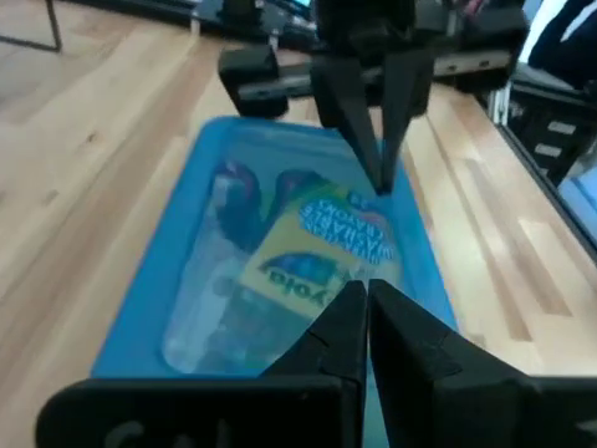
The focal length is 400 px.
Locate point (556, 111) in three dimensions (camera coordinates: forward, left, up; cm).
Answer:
(63.3, -42.7, 18.7)

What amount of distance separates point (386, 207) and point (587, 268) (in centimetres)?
20.6

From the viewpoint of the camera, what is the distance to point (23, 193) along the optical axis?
0.27 m

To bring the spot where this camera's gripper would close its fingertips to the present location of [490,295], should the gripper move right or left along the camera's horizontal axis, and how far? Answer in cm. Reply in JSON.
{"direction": "right", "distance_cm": 11.7}

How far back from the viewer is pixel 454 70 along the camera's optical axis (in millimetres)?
246

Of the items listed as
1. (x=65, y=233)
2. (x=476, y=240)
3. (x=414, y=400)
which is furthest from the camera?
(x=476, y=240)

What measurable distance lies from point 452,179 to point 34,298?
35.0 centimetres

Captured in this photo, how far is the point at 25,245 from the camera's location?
0.787 feet

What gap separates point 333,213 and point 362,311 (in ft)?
0.47

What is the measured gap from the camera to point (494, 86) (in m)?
0.27

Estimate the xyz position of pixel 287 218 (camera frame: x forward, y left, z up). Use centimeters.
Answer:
(21.6, 0.5, 0.3)

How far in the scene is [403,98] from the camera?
0.23 metres

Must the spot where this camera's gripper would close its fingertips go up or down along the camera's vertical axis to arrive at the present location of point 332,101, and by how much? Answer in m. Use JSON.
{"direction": "up", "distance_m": 0.094}

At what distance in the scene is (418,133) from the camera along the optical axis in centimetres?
46.2

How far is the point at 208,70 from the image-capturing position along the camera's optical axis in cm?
48.4

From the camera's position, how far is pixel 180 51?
51.1 cm

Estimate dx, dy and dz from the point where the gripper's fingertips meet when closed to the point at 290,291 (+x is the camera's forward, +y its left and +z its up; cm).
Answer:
(7.9, 2.2, -1.1)

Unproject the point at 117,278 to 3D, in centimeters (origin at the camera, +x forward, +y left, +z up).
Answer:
(23.2, 10.1, -3.0)

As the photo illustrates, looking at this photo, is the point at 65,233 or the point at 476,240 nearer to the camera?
the point at 65,233

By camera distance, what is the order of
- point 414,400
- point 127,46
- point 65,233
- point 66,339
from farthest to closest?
point 127,46
point 65,233
point 66,339
point 414,400

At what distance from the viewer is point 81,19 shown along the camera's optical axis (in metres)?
0.53

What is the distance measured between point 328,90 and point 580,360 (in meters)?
0.23

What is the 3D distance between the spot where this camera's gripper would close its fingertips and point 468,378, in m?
0.05

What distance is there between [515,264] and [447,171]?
0.437ft

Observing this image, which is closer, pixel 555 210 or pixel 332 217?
pixel 332 217

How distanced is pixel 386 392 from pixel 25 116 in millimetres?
369
